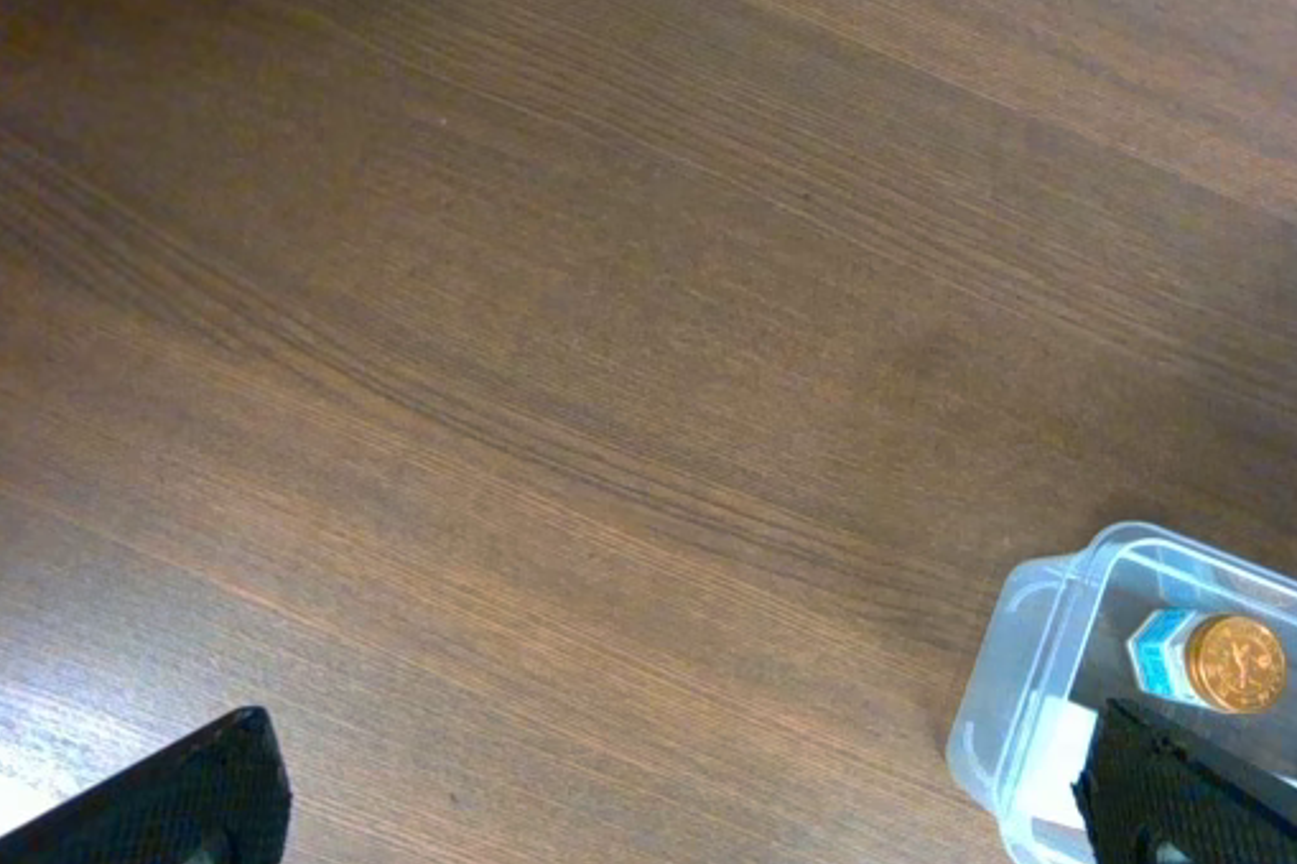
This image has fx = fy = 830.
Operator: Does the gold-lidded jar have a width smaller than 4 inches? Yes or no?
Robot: yes
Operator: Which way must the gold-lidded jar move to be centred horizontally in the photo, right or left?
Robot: left
